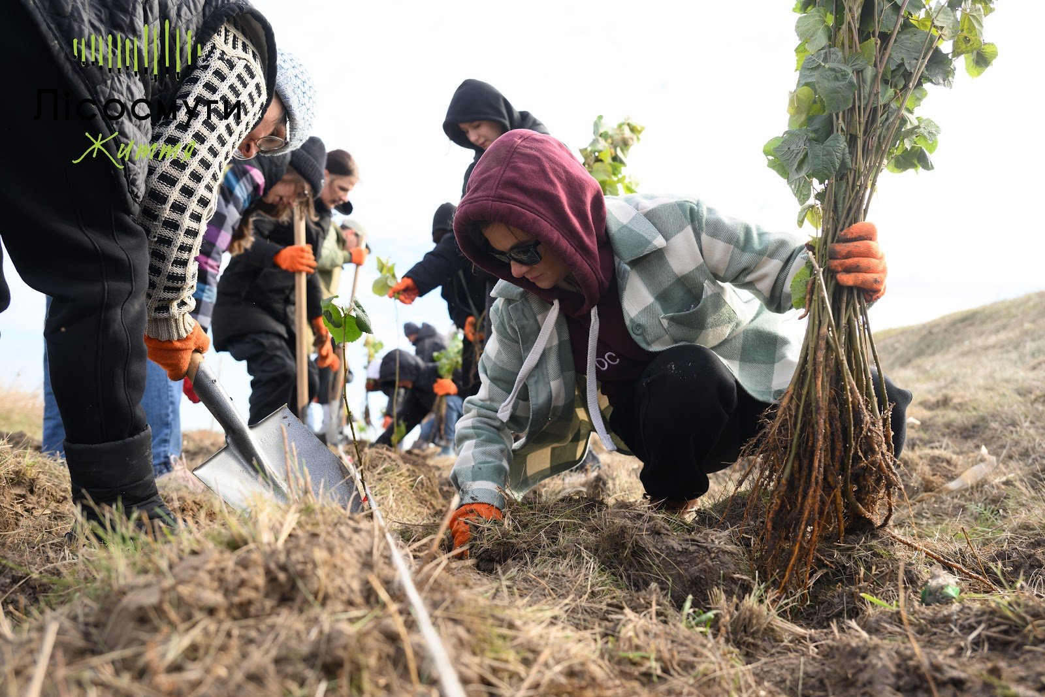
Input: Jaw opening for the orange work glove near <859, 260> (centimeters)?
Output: Roughly 9.3 centimeters.
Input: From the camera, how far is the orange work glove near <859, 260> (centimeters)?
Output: Roughly 147.8 centimeters.
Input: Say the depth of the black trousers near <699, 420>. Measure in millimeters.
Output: Roughly 1723 millimeters.
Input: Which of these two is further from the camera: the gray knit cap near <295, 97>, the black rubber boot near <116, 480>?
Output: The gray knit cap.
